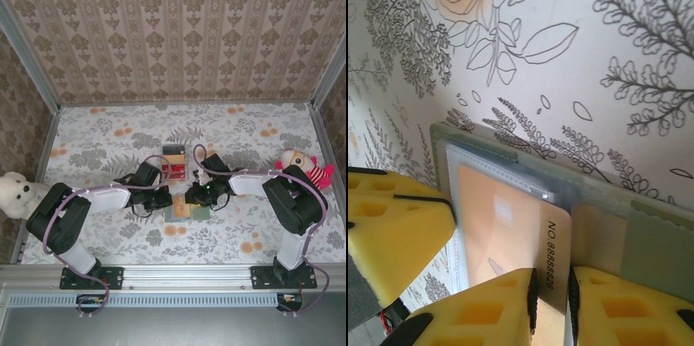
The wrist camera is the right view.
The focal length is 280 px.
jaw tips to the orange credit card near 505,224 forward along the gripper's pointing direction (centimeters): 1.7
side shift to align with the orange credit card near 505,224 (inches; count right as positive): -0.7
